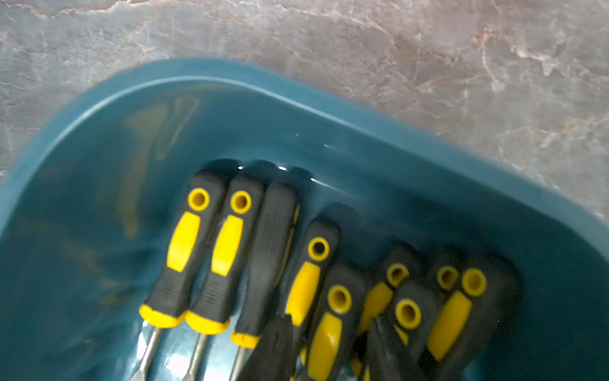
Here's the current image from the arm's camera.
- From this vantage point, how far off is the box at (85, 177) in cm? Use a full sentence.
- The image puts the box at (85, 177) at a depth of 8.2 cm.
- Looking at this photo, would you say the spot at pixel (415, 120) is nearer to the camera than the spot at pixel (1, 352)? (yes/no)
- no
- Judging from the image, how far is the spot at pixel (280, 152) from the box at (85, 177) in cm? Reply in plain English.
- Straight-line distance, the spot at pixel (280, 152) to the box at (85, 177): 6.1 cm.
- Give the depth of the spot at pixel (192, 273) relative to the camera. Use cm. Tell me briefly.
- The spot at pixel (192, 273) sits 12.1 cm from the camera.
- In this picture, how far from the camera is the spot at pixel (290, 369) in cm? Use a full sentence.
- The range from the camera to the spot at pixel (290, 369) is 9.7 cm.
- Is the spot at pixel (63, 184) further away from the camera than the spot at pixel (280, 152)? (yes/no)
- no
